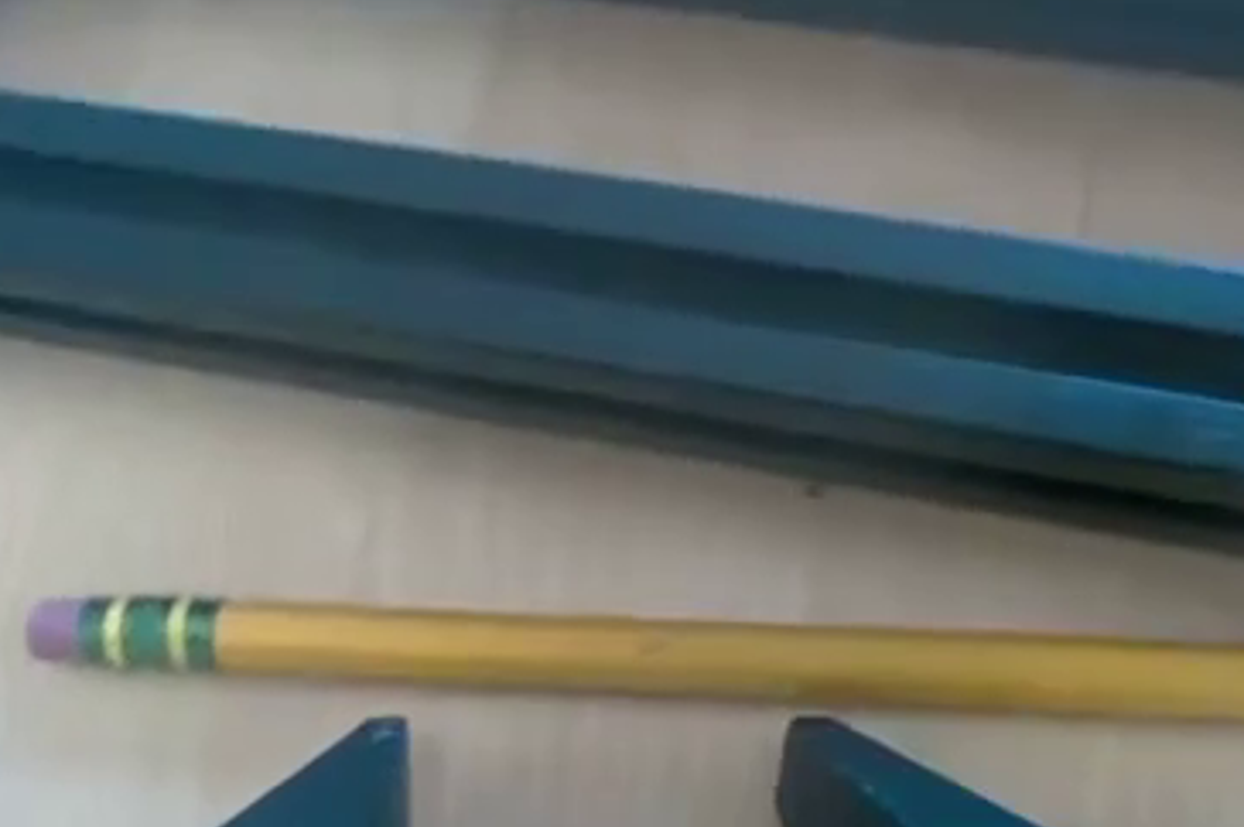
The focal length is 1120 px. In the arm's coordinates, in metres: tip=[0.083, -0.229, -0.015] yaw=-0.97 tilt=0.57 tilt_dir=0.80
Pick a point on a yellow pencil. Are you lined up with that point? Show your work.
Yellow pencil: pixel (801, 661)
Spot straight below the gripper: (626, 771)
Offset right in the image ≈ 0.017 m
Offset up in the image ≈ 0.010 m
Image right, in the arm's axes = (cos(yaw), sin(yaw)) = (cos(-0.97), sin(-0.97)) = (0.565, -0.825)
Image up, in the arm's axes = (-sin(yaw), cos(yaw)) = (0.825, 0.565)
Move = offset right × image right + offset up × image up = 0.017 × (0.565, -0.825) + 0.010 × (0.825, 0.565) = (0.018, -0.008) m
New position = tip + move = (0.083, -0.229) + (0.018, -0.008) = (0.101, -0.237) m
Distance to move = √(0.018² + (-0.008)²) = 0.01970 m
Lined up (within 0.02 m)? 0.01970 < 0.02, so yes
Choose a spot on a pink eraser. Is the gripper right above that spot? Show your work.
Pink eraser: pixel (59, 633)
Spot straight below the gripper: (626, 771)
Offset right in the image ≈ -0.058 m
Offset up in the image ≈ 0.014 m
Image right, in the arm's axes = (cos(yaw), sin(yaw)) = (cos(-0.97), sin(-0.97)) = (0.565, -0.825)
Image up, in the arm's axes = (-sin(yaw), cos(yaw)) = (0.825, 0.565)
Move = offset right × image right + offset up × image up = -0.058 × (0.565, -0.825) + 0.014 × (0.825, 0.565) = (-0.021, 0.056) m
New position = tip + move = (0.083, -0.229) + (-0.021, 0.056) = (0.062, -0.173) m
Distance to move = √((-0.021)² + 0.056²) = 0.060 m
Lined up (within 0.02 m)? 0.060 ≥ 0.02, so no
